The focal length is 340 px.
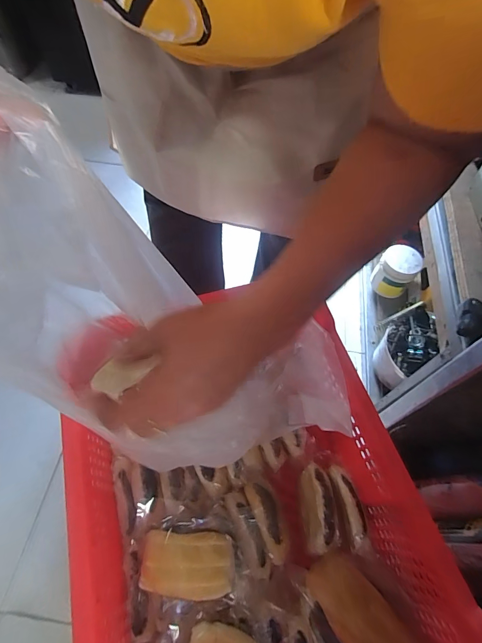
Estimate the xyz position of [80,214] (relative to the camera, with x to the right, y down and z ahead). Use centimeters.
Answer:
(-10.8, -7.2, 23.2)

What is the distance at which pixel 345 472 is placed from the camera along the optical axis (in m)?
0.495

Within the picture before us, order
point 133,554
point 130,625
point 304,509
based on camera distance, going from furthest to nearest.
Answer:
point 304,509 > point 133,554 > point 130,625

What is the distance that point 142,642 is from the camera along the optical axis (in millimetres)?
396

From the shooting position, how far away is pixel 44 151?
7.73 inches

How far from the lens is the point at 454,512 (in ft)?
1.757

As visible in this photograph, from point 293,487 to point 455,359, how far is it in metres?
0.301

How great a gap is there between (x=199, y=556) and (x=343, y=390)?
265mm

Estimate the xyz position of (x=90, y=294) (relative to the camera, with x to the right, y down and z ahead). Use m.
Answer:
(-0.188, -0.034, 0.431)

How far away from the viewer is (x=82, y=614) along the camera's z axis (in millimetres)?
322

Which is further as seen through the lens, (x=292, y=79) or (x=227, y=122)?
(x=227, y=122)

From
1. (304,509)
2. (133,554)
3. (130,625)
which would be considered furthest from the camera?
(304,509)

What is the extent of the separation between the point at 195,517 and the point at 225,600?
0.314ft

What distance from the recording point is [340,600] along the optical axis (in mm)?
392

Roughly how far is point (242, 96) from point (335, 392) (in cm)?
40.1

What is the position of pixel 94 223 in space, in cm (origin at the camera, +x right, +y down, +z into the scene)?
(-10.2, -6.8, 24.0)

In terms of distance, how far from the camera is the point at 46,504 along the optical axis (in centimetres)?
68.9

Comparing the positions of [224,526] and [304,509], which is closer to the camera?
[224,526]

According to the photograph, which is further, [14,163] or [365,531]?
[365,531]

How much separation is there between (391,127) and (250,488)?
0.447 meters

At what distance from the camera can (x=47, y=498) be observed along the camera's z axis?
69.6 cm

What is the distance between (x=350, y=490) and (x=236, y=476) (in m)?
0.161

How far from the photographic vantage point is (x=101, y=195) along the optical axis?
23.2 cm
